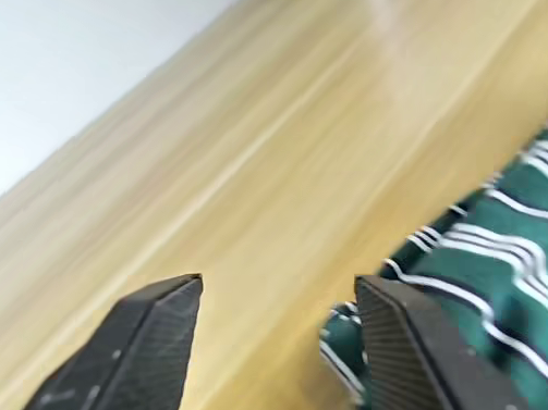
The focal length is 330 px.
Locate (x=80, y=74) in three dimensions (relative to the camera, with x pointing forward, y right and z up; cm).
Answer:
(51.9, -29.0, 19.3)

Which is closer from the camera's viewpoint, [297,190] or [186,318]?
[186,318]

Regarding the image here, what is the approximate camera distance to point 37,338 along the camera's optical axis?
230 millimetres

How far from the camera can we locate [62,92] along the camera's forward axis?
20.03 inches

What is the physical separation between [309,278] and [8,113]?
51.2cm

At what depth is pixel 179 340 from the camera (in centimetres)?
8.0

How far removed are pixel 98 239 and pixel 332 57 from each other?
27.5 centimetres

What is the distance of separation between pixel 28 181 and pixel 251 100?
0.361m

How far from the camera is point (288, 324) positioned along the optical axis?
16.4 cm

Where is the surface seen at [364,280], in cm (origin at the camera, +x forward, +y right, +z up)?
(8.9, 2.5, -2.1)

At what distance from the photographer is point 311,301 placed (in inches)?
6.62

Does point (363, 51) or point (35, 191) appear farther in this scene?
point (35, 191)

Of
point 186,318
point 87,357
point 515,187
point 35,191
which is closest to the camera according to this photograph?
point 87,357

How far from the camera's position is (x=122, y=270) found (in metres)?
0.246

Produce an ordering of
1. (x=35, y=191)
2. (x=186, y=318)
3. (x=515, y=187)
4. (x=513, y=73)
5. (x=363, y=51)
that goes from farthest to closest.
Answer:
(x=35, y=191) → (x=363, y=51) → (x=513, y=73) → (x=515, y=187) → (x=186, y=318)

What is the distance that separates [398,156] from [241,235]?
0.371 ft

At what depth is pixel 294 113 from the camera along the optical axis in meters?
0.294

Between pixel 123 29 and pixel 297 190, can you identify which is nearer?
pixel 297 190

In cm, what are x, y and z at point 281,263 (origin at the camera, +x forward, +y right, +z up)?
(19.2, 0.5, -3.5)

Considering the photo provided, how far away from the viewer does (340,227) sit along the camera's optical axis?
0.194m

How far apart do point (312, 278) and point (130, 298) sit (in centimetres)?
12.0

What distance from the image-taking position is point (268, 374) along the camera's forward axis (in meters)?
0.150

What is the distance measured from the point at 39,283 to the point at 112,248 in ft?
0.248
